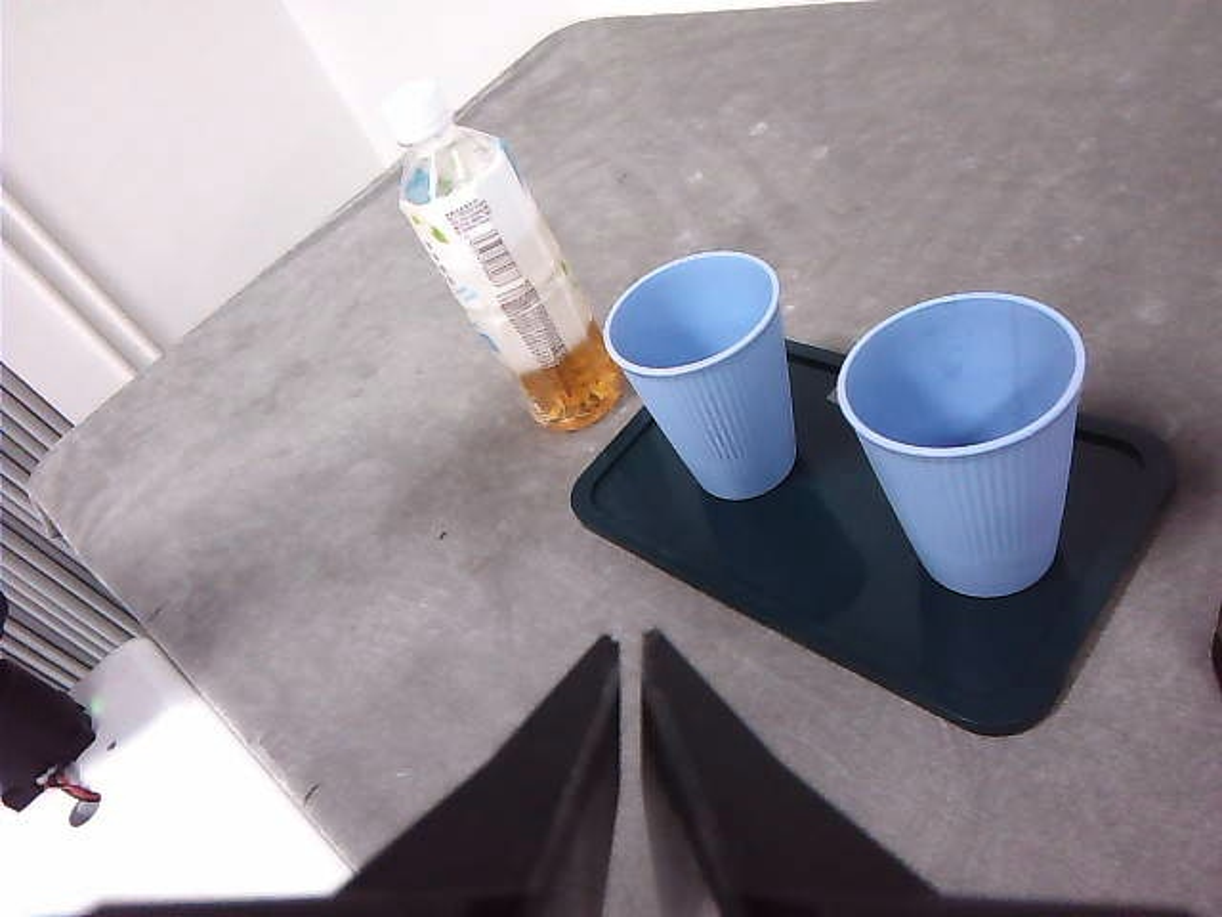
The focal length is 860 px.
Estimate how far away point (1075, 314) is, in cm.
44.8
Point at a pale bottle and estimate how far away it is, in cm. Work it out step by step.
Position in the image: (506, 268)
Edges: (402, 88), (591, 424)
Apparent span = √((591 - 402)² + (424 - 88)²) = 386 px
Real span ≈ 20.9 cm
Distance from the camera = focal length · real span / apparent span = 860 · 20.9 / 386 = 46.6 cm
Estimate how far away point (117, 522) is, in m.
0.653
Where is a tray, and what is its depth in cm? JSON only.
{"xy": [1012, 660], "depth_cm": 34.0}
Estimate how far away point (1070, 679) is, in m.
0.333
